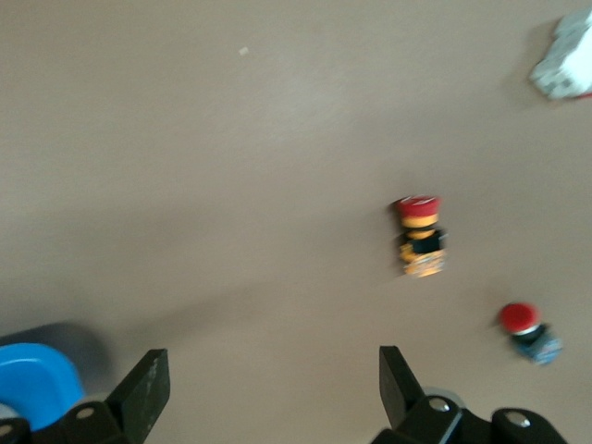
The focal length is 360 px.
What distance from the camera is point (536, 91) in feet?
1.285

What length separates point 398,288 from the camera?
1.254 feet

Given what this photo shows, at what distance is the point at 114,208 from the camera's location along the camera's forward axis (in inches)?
11.67

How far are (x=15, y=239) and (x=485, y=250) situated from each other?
17.91 inches

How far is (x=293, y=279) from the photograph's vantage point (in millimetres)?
348

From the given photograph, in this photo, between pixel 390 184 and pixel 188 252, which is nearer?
pixel 188 252

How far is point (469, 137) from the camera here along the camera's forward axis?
378 millimetres

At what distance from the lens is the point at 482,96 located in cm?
37.5

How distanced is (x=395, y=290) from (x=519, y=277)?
0.549 ft

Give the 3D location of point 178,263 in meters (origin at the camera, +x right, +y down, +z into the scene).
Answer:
(-0.106, 0.035, 0.317)

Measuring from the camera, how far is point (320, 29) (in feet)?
1.049

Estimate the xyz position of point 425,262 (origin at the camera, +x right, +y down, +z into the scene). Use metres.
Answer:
(0.126, 0.039, 0.355)

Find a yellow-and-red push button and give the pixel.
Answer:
(420, 236)

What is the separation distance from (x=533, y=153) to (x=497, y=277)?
0.149 m

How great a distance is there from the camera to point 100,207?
0.293 metres

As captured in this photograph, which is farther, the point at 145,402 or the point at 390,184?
the point at 390,184

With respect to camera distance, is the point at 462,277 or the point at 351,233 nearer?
the point at 351,233

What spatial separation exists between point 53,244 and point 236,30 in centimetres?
23.3
